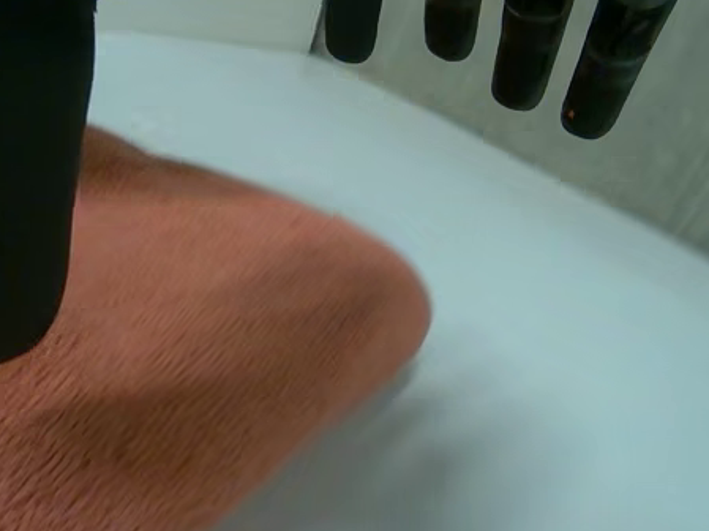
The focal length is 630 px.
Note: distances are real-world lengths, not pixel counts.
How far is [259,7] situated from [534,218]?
19.74 inches

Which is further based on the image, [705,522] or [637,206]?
[637,206]

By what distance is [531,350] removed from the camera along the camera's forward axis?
0.34 metres

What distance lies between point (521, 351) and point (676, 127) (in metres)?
0.42

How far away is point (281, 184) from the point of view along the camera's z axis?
0.42 metres

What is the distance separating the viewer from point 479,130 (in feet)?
2.54

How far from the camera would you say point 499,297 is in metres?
0.38

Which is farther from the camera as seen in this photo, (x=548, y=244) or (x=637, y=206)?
(x=637, y=206)

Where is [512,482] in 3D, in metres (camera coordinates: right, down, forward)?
(0.060, 0.083, 0.239)

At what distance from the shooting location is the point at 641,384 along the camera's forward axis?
13.42 inches

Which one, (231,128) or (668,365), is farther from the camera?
(231,128)

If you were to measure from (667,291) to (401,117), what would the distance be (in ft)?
1.18

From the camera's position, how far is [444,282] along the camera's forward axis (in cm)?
37.3

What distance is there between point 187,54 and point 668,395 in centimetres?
58.2

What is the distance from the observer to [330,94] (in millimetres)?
722

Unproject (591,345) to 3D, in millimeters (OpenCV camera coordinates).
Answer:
(136, 46, 364)

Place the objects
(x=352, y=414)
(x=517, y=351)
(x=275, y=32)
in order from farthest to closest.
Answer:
1. (x=275, y=32)
2. (x=517, y=351)
3. (x=352, y=414)

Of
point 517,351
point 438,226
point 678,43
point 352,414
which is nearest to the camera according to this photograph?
point 352,414

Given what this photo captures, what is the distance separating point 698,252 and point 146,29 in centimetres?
65.2

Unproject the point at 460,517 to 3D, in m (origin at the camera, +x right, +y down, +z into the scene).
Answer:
(0.037, 0.088, 0.216)

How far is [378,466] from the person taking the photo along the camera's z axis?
0.732 ft

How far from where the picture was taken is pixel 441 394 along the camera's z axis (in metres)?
0.27

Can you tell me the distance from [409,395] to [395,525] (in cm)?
6.9
